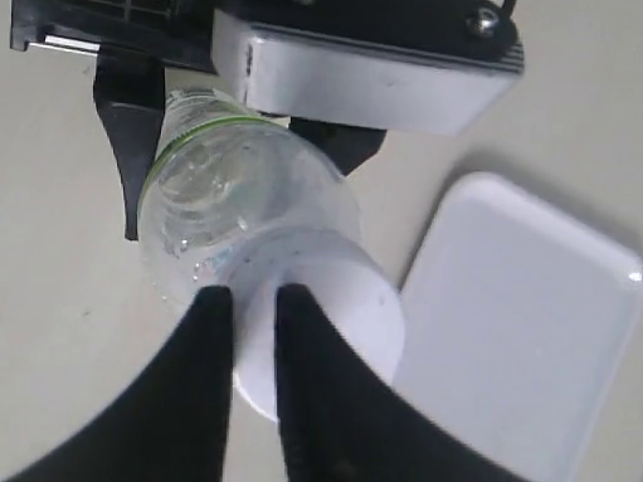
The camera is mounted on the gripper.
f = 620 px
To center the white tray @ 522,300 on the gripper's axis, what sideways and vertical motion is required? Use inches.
You'd move 7.6 inches right and 6.7 inches down.

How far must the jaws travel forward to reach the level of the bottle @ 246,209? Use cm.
I'd say 4.2 centimetres.

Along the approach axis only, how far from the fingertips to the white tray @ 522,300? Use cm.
Approximately 27.0 centimetres.

